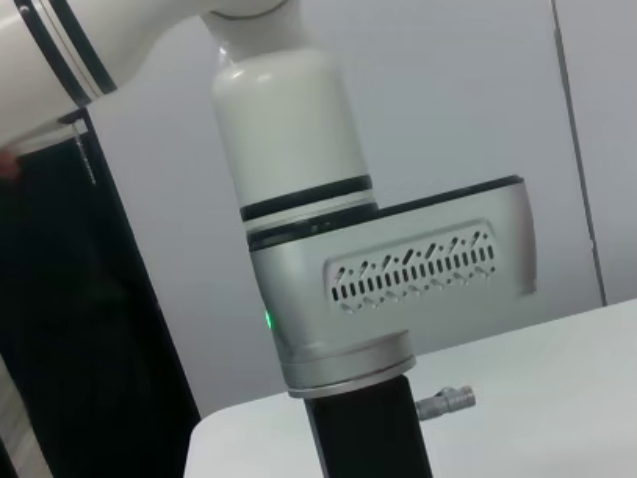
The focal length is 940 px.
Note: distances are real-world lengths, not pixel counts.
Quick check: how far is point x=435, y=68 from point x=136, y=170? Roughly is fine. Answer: roughly 28 centimeters
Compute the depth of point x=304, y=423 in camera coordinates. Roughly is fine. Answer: roughly 70 centimeters
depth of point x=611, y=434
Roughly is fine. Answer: roughly 58 centimeters
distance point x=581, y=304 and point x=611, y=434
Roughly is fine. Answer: roughly 26 centimeters
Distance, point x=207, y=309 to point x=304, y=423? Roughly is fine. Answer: roughly 23 centimeters
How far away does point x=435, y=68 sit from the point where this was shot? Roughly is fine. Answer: roughly 77 centimeters
